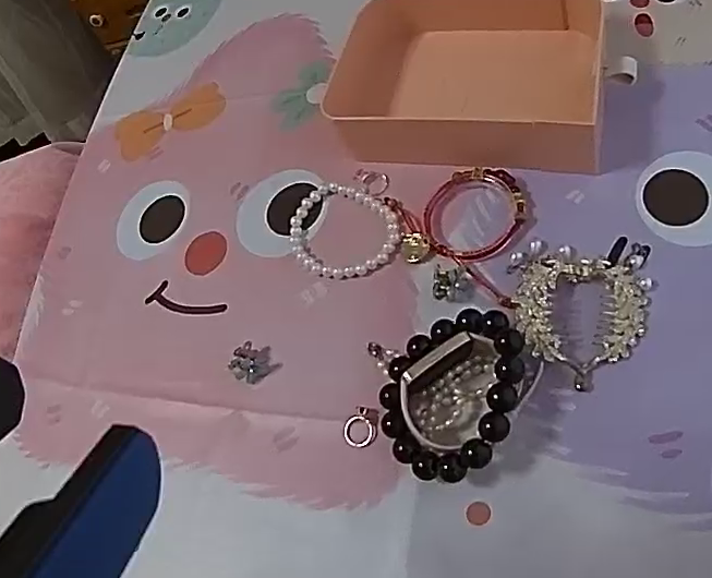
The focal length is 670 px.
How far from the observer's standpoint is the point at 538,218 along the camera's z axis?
1.267 feet

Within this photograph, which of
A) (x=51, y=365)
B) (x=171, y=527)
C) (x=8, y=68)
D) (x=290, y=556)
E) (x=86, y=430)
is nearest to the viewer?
(x=290, y=556)

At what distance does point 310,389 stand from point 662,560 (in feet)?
0.707

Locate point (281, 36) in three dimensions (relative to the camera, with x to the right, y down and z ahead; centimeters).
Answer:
(-6.7, -21.4, 54.2)

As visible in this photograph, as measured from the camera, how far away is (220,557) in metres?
0.360

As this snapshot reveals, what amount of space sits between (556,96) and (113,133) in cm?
38.0

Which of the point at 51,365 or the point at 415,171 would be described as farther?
the point at 51,365

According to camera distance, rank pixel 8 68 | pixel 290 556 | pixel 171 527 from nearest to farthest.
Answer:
pixel 290 556
pixel 171 527
pixel 8 68

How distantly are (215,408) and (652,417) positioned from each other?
0.254 m

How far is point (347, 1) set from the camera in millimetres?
537

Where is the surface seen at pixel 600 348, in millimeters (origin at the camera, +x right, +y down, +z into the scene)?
(130, 33, 339)

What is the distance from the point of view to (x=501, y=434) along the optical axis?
0.311 m

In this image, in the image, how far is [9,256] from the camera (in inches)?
29.30

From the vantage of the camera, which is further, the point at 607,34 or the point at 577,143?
the point at 607,34

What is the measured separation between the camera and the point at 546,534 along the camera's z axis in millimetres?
308

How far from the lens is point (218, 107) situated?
1.728 feet

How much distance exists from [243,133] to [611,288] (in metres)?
0.300

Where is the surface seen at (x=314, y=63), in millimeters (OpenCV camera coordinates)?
(-36, -179, 512)

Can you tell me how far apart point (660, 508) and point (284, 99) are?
1.283 ft

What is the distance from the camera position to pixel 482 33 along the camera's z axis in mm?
466

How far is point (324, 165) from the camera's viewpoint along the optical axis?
459mm

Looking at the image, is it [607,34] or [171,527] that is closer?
[171,527]

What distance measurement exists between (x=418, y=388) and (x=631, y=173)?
0.185 metres
